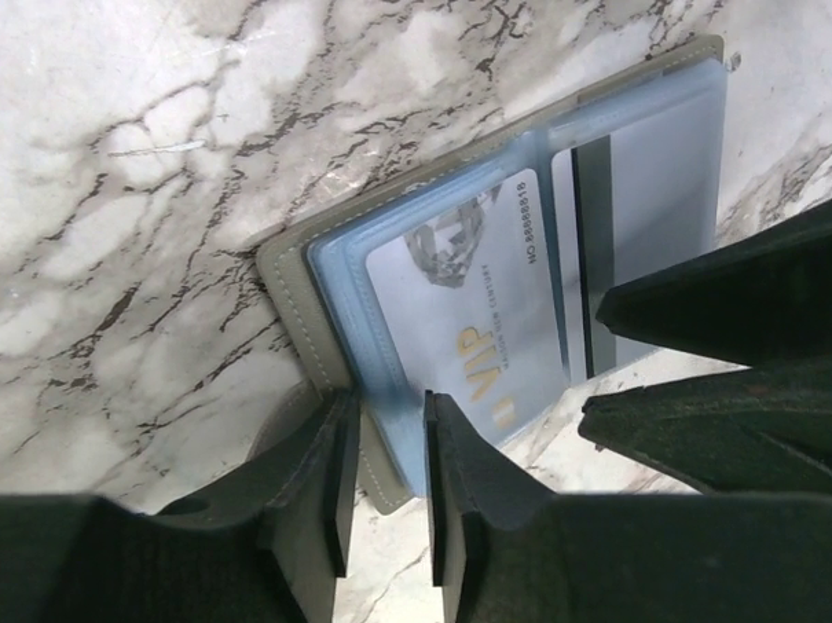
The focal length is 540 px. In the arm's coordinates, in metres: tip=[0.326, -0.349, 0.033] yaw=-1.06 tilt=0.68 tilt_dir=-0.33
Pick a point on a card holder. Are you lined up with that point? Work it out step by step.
Card holder: at (553, 143)
Where the gripper would land if lowered straight down: (385, 399)
Offset right in the image ≈ 0.051 m
Offset up in the image ≈ 0.066 m
Image right, in the arm's axes = (cos(yaw), sin(yaw)) = (cos(-1.06), sin(-1.06)) = (0.489, -0.872)
Image up, in the arm's axes = (-sin(yaw), cos(yaw)) = (0.872, 0.489)
Move = offset right * image right + offset up * image up = 0.051 * (0.489, -0.872) + 0.066 * (0.872, 0.489) = (0.082, -0.012) m
Target = tip + move = (0.326, -0.349) + (0.082, -0.012) = (0.408, -0.361) m
Length of the move = sqrt(0.082^2 + (-0.012)^2) = 0.083 m
Lined up (within 0.02 m)? 0.083 >= 0.02, so no
